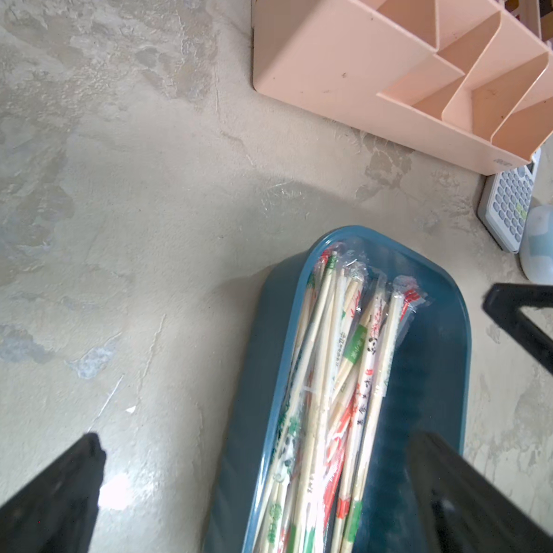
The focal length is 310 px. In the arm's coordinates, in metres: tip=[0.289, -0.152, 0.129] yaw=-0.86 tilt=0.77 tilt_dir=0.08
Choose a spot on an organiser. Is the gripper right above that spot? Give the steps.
Organiser: at (336, 72)
Where the gripper would land: (173, 382)
Gap right in the image ≈ 0.084 m
Gap up in the image ≈ 0.186 m
Image right, in the arm's axes = (cos(yaw), sin(yaw)) = (cos(-0.86), sin(-0.86)) = (0.652, -0.758)
Image up, in the arm's axes = (-sin(yaw), cos(yaw)) = (0.758, 0.652)
Move = gap right * image right + gap up * image up = 0.084 * (0.652, -0.758) + 0.186 * (0.758, 0.652) = (0.196, 0.058) m
New position = tip + move = (0.289, -0.152) + (0.196, 0.058) = (0.485, -0.094) m
Length of the move = sqrt(0.196^2 + 0.058^2) = 0.204 m
Lined up (within 0.02 m)? 0.204 >= 0.02, so no
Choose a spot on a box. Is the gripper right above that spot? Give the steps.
Box: at (433, 340)
Where the gripper would land: (173, 382)
Gap right in the image ≈ 0.190 m
Gap up in the image ≈ 0.020 m
Image right, in the arm's axes = (cos(yaw), sin(yaw)) = (cos(-0.86), sin(-0.86)) = (0.652, -0.758)
Image up, in the arm's axes = (-sin(yaw), cos(yaw)) = (0.758, 0.652)
Move = gap right * image right + gap up * image up = 0.190 * (0.652, -0.758) + 0.020 * (0.758, 0.652) = (0.139, -0.131) m
New position = tip + move = (0.289, -0.152) + (0.139, -0.131) = (0.428, -0.283) m
Length of the move = sqrt(0.139^2 + (-0.131)^2) = 0.191 m
Lined up (within 0.02 m)? 0.191 >= 0.02, so no
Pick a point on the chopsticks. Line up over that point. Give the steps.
Chopsticks: at (336, 388)
Where the gripper would land: (173, 382)
Gap right in the image ≈ 0.114 m
Gap up in the image ≈ -0.011 m
Image right, in the arm's axes = (cos(yaw), sin(yaw)) = (cos(-0.86), sin(-0.86)) = (0.652, -0.758)
Image up, in the arm's axes = (-sin(yaw), cos(yaw)) = (0.758, 0.652)
Move = gap right * image right + gap up * image up = 0.114 * (0.652, -0.758) + (-0.011) * (0.758, 0.652) = (0.066, -0.094) m
New position = tip + move = (0.289, -0.152) + (0.066, -0.094) = (0.355, -0.246) m
Length of the move = sqrt(0.066^2 + (-0.094)^2) = 0.115 m
Lined up to begin with (within 0.02 m)? 0.115 >= 0.02, so no
